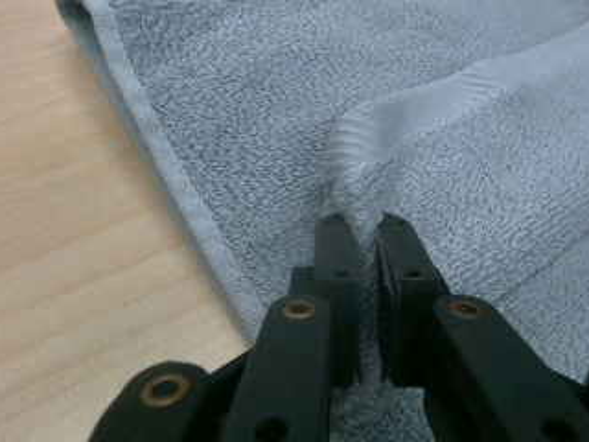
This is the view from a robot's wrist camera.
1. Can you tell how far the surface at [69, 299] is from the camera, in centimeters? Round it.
11 cm.
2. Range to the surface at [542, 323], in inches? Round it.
5 in.
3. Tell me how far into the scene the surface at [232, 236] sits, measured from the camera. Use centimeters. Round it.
11 cm.
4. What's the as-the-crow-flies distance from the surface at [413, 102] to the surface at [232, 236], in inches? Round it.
4 in.
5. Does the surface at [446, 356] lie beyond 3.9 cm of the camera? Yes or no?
Yes.
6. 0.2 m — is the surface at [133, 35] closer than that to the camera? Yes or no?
Yes.
